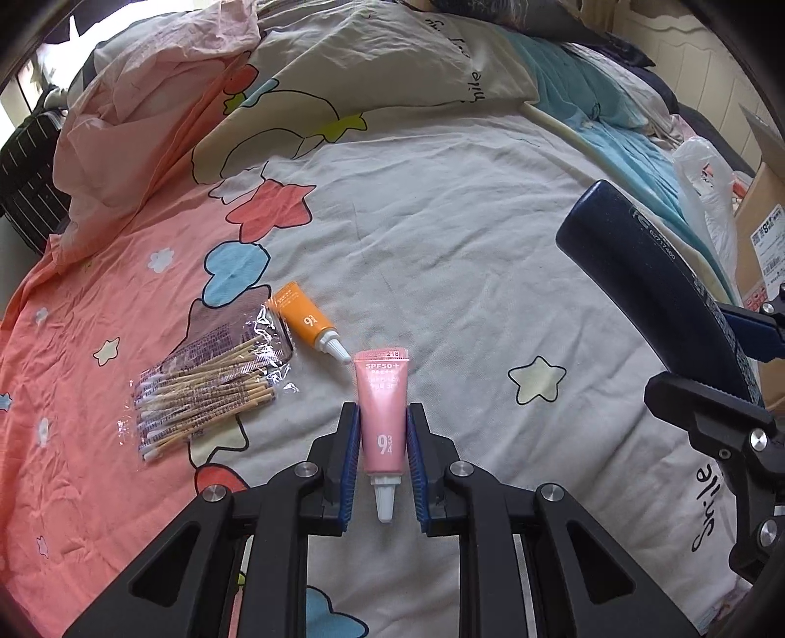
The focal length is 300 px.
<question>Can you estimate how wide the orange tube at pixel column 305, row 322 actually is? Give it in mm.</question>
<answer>18 millimeters.</answer>
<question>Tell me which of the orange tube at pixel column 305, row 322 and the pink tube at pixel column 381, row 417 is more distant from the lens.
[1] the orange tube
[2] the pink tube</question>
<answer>[1] the orange tube</answer>
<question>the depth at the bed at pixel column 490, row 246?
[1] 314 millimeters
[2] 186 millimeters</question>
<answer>[2] 186 millimeters</answer>
